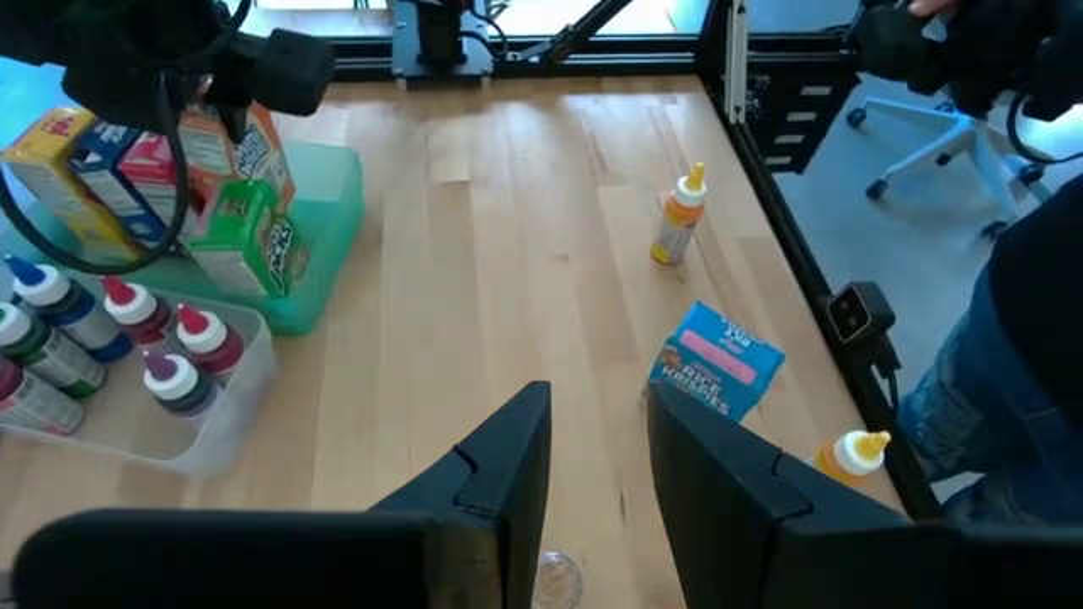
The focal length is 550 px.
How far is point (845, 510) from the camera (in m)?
0.059
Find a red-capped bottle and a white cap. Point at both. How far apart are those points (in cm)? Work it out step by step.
Red-capped bottle: at (212, 340), depth ~ 38.5 cm
White cap: at (17, 323), depth ~ 37.9 cm
Difference in the image plane ~ 13.4 cm
Depth difference = 38.5 - 37.9 = 0.6 cm
Straight-line distance = sqrt(difference in the image plane**2 + depth difference**2) = sqrt(13.4**2 + 0.6**2) = 13.4 cm
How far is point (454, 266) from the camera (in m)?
0.549
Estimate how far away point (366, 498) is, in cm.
41.9
